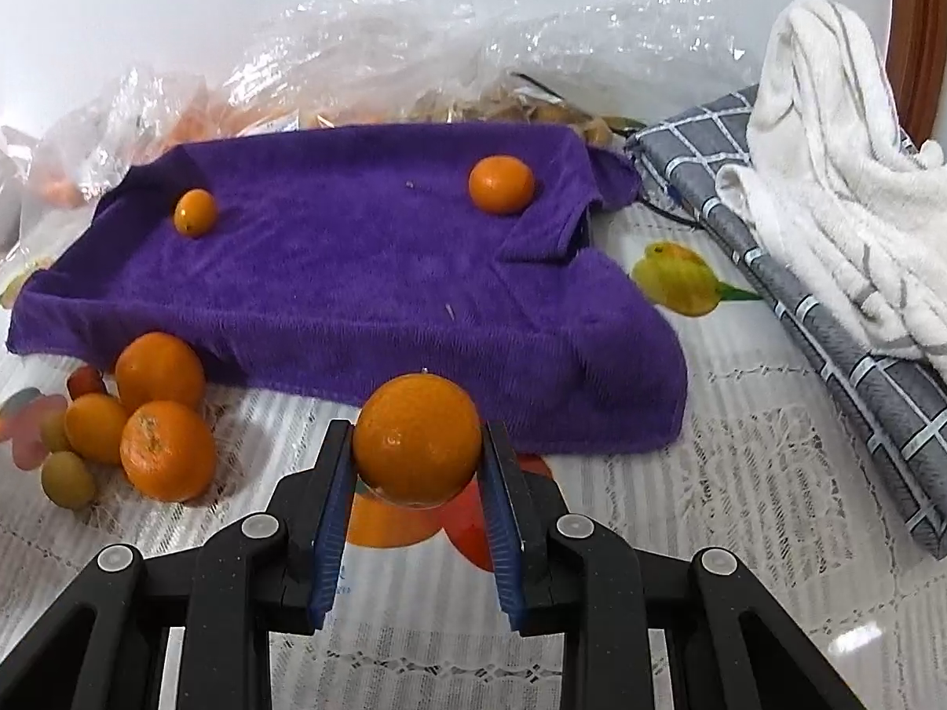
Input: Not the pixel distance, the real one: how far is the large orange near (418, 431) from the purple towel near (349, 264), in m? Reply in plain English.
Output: My estimate is 0.178m.
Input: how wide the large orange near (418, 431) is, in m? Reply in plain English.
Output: Around 0.029m, I'd say.
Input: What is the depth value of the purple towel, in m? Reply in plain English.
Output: 0.267m, roughly.
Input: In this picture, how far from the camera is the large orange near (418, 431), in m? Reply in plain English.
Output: 0.102m, roughly.
